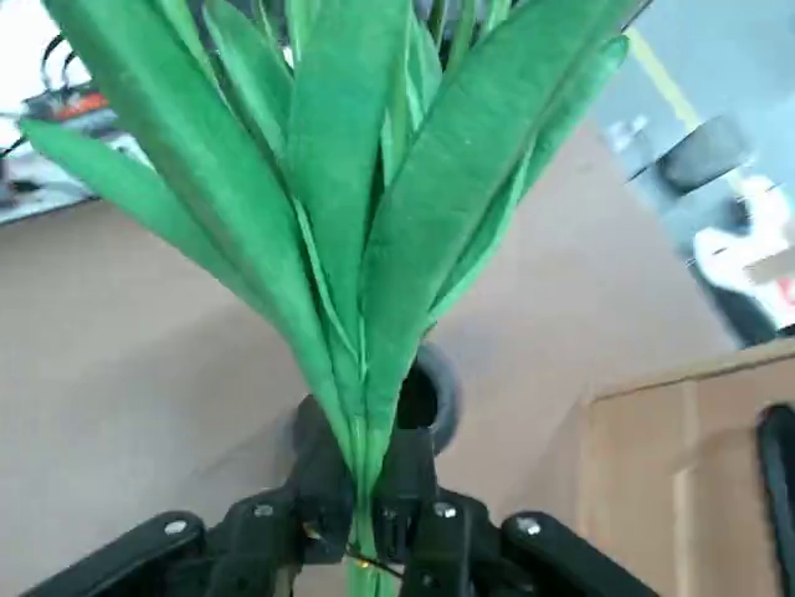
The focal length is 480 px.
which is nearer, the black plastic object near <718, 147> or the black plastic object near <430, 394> the black plastic object near <430, 394>
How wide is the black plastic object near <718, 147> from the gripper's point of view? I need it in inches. roughly 9.2 in
